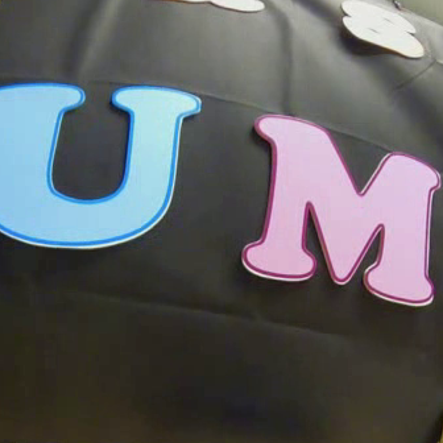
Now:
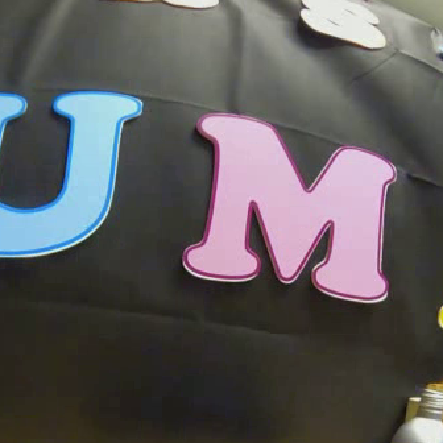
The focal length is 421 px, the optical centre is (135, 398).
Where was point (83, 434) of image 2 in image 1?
[132, 433]
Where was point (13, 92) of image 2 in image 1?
[70, 84]
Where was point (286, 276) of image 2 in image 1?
[340, 277]
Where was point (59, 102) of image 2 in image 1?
[118, 95]
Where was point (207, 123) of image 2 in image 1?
[264, 123]
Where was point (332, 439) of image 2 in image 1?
[377, 441]
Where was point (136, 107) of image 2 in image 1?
[194, 104]
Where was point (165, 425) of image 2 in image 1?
[217, 424]
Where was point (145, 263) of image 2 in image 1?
[203, 259]
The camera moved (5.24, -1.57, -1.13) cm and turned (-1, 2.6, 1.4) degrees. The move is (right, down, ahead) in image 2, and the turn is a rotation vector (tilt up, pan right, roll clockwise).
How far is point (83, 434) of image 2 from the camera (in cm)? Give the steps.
Same point in image 1: (132, 433)
Lens distortion: too large to triangulate
Estimated depth ≈ 66.8 cm
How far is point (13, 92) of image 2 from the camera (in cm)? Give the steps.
Same point in image 1: (70, 84)
Lens distortion: too large to triangulate
Estimated depth ≈ 47.3 cm
